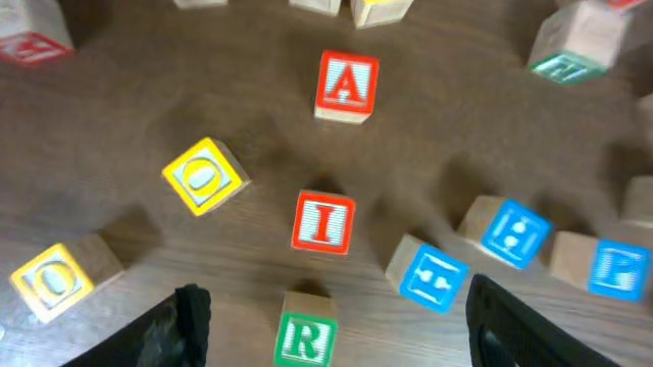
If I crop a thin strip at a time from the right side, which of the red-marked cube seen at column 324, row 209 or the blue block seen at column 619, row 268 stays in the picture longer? The red-marked cube.
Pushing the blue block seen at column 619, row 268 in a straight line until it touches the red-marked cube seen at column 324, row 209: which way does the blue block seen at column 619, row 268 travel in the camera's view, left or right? Left.
